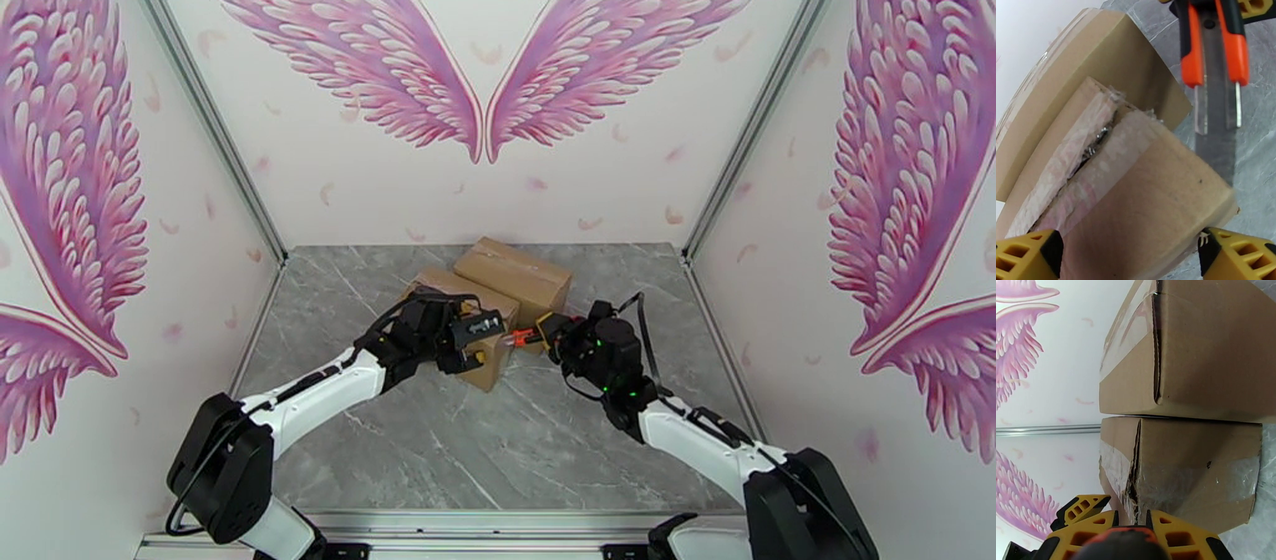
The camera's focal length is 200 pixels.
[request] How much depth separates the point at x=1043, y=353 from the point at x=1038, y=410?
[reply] 230 mm.
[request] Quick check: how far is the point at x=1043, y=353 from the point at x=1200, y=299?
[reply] 499 mm.
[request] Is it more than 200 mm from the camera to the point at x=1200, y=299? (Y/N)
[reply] N.
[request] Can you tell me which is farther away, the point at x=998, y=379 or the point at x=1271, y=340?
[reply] The point at x=998, y=379.
